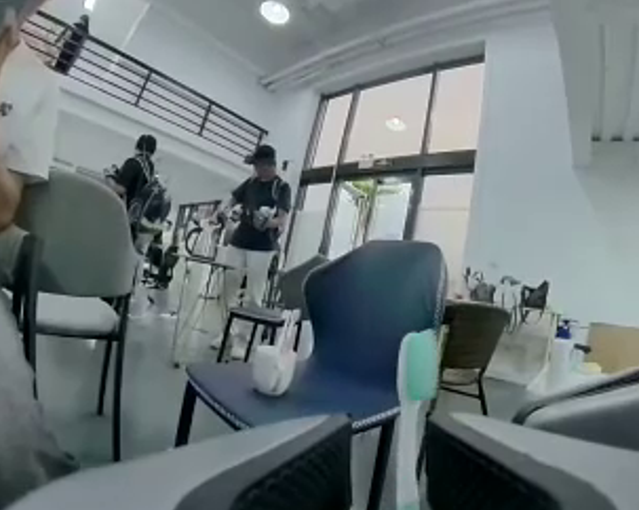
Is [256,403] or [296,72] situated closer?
[256,403]

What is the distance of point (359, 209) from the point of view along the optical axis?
16.428ft

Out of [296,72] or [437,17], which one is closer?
[437,17]

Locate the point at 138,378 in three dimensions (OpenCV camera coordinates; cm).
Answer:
(-98.1, 63.8, 158.7)

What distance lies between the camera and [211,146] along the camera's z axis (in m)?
5.80

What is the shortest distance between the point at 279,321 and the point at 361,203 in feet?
11.83

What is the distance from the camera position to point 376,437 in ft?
4.32

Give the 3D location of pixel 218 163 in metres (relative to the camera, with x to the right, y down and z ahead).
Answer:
(-1.949, -1.721, 6.001)

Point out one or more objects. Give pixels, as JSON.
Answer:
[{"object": "pale mint-green plastic toothbrush", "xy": [410, 452]}]

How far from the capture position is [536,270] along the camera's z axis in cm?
275.4

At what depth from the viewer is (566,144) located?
267.6 cm

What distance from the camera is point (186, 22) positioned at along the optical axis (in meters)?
5.02

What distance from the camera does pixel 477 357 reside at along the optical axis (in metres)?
1.07

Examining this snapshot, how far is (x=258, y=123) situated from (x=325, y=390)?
663.6 cm

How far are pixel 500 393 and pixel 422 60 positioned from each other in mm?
4917

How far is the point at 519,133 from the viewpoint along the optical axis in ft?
10.05

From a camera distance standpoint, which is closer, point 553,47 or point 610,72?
point 610,72

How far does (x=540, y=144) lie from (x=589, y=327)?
208.3cm
